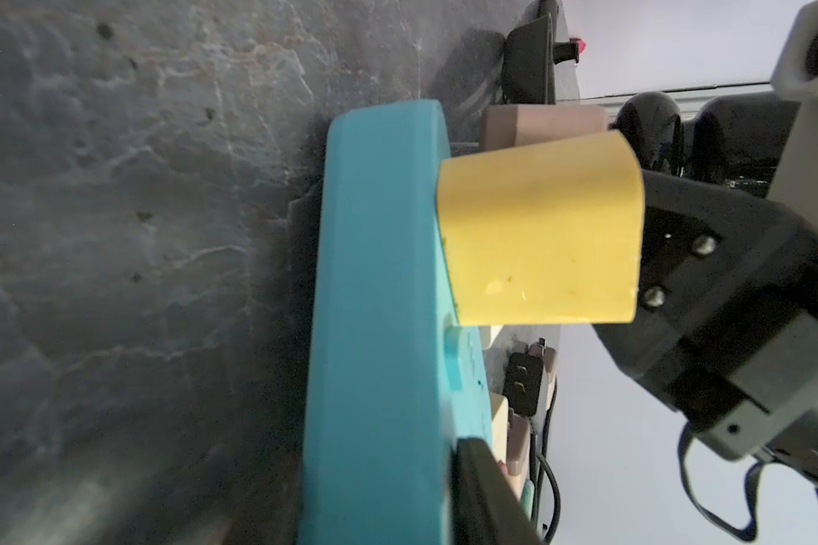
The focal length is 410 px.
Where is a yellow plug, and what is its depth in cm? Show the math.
Location: (536, 234)
Opposite edges: (440, 231), (643, 226)
Size in pixels = √((643 − 440)² + (231 − 226)²) = 203 px
True size ≈ 3.9 cm
Distance = focal length × true size / size in pixels = 410 × 3.9 / 203 = 7.9 cm
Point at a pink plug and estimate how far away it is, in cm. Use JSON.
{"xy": [543, 127], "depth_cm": 12.7}
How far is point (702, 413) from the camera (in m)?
0.107
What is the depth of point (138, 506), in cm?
7.9
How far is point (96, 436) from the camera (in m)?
0.072
